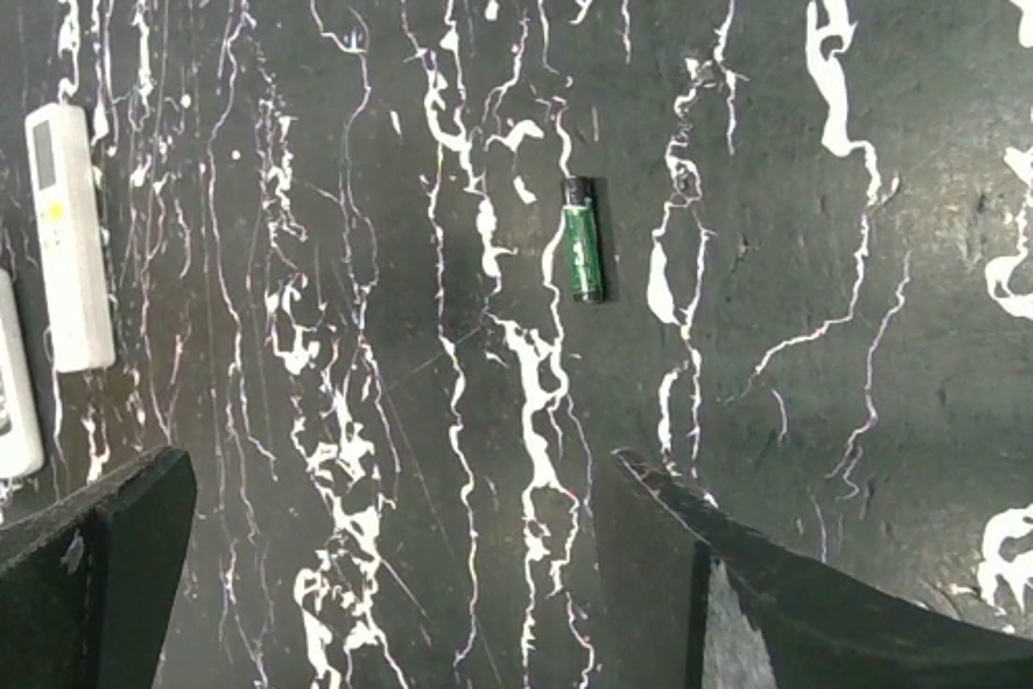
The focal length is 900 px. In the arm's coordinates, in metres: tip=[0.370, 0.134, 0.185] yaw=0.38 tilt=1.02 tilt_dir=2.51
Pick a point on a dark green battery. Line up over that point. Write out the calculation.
Dark green battery: pixel (576, 187)
Going straight down, the gripper lands at: (763, 389)
Offset right in the picture ≈ -0.065 m
Offset up in the picture ≈ 0.067 m
Picture right, in the arm's axes = (cos(yaw), sin(yaw)) = (cos(0.38), sin(0.38)) = (0.929, 0.371)
Picture up, in the arm's axes = (-sin(yaw), cos(yaw)) = (-0.371, 0.929)
Move = offset right × picture right + offset up × picture up = -0.065 × (0.929, 0.371) + 0.067 × (-0.371, 0.929) = (-0.085, 0.038) m
Goal = tip + move = (0.370, 0.134) + (-0.085, 0.038) = (0.285, 0.172) m
Length of the move = √((-0.085)² + 0.038²) = 0.093 m
Lined up to begin with (within 0.02 m)? 0.093 ≥ 0.02, so no
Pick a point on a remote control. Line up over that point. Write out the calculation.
Remote control: pixel (81, 332)
Going straight down, the gripper lands at: (763, 389)
Offset right in the picture ≈ -0.370 m
Offset up in the picture ≈ 0.011 m
Picture right, in the arm's axes = (cos(yaw), sin(yaw)) = (cos(0.38), sin(0.38)) = (0.929, 0.371)
Picture up, in the arm's axes = (-sin(yaw), cos(yaw)) = (-0.371, 0.929)
Move = offset right × picture right + offset up × picture up = -0.370 × (0.929, 0.371) + 0.011 × (-0.371, 0.929) = (-0.348, -0.127) m
Goal = tip + move = (0.370, 0.134) + (-0.348, -0.127) = (0.022, 0.007) m
Length of the move = √((-0.348)² + (-0.127)²) = 0.370 m
Lined up to begin with (within 0.02 m)? 0.370 ≥ 0.02, so no
